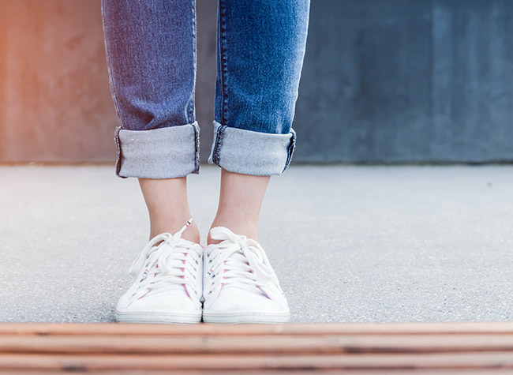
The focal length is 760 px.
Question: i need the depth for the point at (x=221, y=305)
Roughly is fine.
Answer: 82 centimeters

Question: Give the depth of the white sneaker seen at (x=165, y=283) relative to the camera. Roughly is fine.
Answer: 86 centimeters

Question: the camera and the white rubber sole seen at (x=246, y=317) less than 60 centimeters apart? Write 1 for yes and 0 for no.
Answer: 0

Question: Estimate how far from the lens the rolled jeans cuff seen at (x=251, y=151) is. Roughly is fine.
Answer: 90 centimeters

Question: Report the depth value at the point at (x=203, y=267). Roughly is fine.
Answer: 92 centimeters

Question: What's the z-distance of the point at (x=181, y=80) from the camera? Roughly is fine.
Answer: 90 centimeters

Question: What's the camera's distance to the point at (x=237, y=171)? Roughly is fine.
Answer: 91 centimeters

